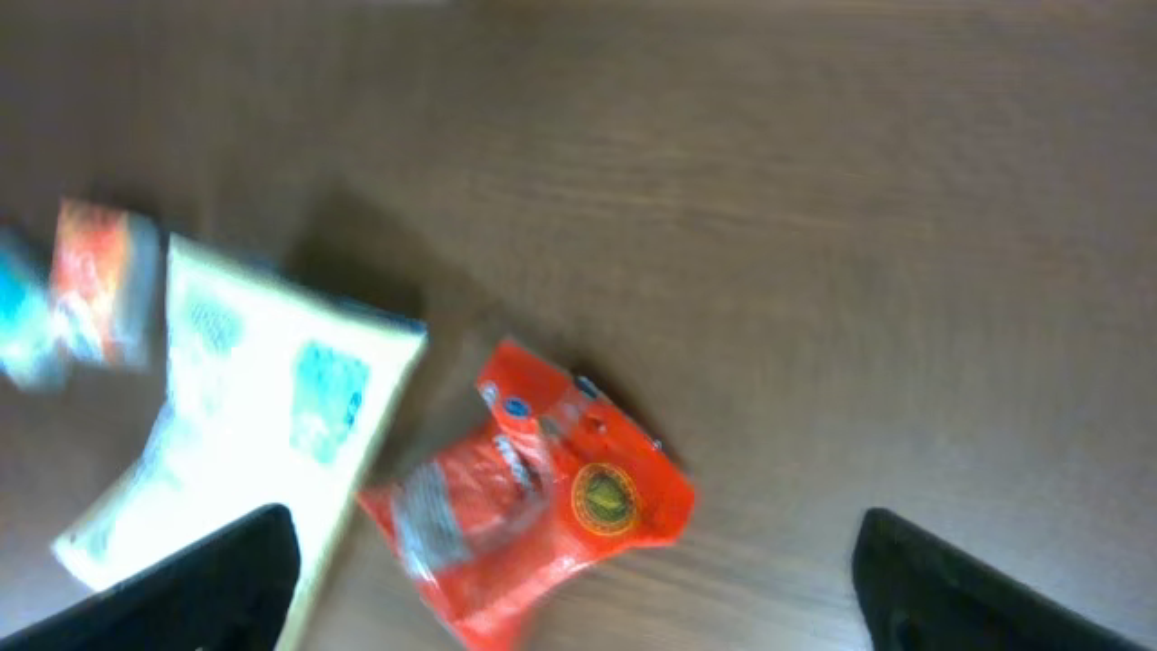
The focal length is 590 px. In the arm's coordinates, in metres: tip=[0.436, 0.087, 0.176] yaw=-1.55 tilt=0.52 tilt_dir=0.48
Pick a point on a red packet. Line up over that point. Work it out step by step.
Red packet: at (555, 490)
Spot straight below the gripper: (672, 412)
Gap right in the picture ≈ -0.044 m
Gap up in the picture ≈ -0.029 m
Picture right, in the arm's axes = (cos(yaw), sin(yaw)) = (cos(-1.55), sin(-1.55)) = (0.021, -1.000)
Picture up, in the arm's axes = (-sin(yaw), cos(yaw)) = (1.000, 0.021)
Move = gap right · picture right + gap up · picture up = -0.044 · (0.021, -1.000) + (-0.029) · (1.000, 0.021) = (-0.030, 0.043) m
Goal = tip + move = (0.436, 0.087) + (-0.030, 0.043) = (0.406, 0.130) m
Distance to move = √((-0.030)² + 0.043²) = 0.052 m
Lined up already (within 0.02 m)? 0.052 ≥ 0.02, so no
